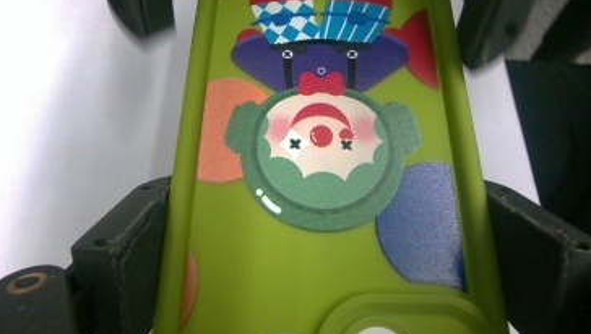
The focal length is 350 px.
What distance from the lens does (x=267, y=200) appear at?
69 mm

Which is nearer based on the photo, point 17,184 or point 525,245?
point 525,245

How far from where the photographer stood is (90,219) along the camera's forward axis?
0.157m

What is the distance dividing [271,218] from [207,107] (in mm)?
29

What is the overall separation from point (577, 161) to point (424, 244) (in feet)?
1.178

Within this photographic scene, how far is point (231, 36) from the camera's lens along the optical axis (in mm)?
84

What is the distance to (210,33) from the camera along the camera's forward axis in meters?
0.084

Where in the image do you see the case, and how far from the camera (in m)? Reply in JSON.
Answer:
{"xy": [317, 247], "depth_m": 0.066}

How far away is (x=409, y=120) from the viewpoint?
2.94 inches

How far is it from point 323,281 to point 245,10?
6.6 centimetres

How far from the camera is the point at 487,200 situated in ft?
0.233

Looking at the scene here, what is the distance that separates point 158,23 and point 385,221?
8.2 cm

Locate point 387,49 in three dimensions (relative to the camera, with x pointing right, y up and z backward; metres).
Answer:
(0.021, 0.027, -0.081)

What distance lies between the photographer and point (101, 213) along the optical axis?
158mm

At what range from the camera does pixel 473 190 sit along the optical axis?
2.70 inches

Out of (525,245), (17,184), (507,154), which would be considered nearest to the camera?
(525,245)

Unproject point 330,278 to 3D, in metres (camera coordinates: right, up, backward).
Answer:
(0.006, -0.020, -0.064)

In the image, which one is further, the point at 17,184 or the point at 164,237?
the point at 17,184
